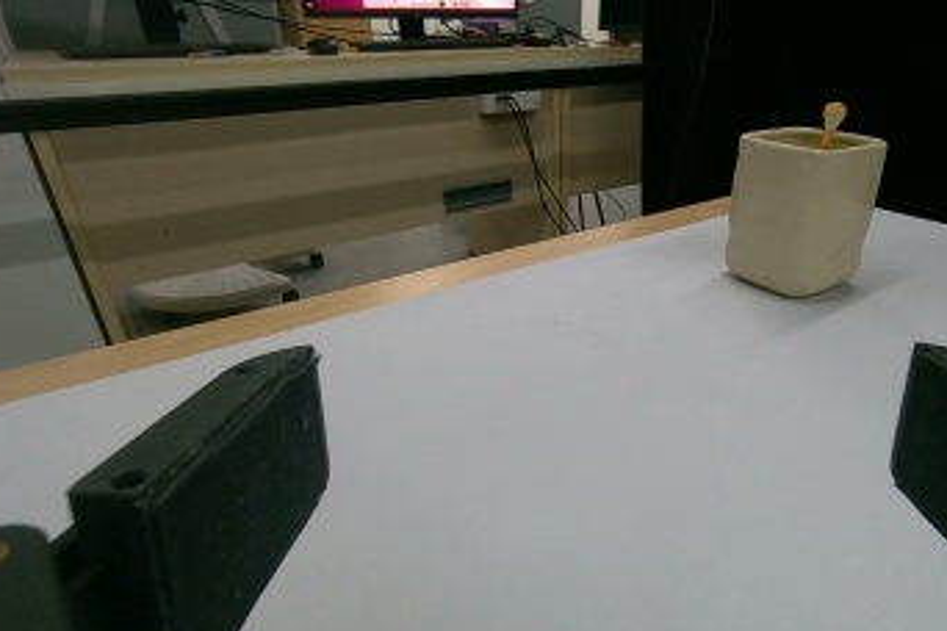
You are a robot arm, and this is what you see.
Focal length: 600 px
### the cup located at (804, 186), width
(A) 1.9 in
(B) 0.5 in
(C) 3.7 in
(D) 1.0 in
(C)

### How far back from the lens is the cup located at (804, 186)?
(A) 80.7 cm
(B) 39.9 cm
(B)

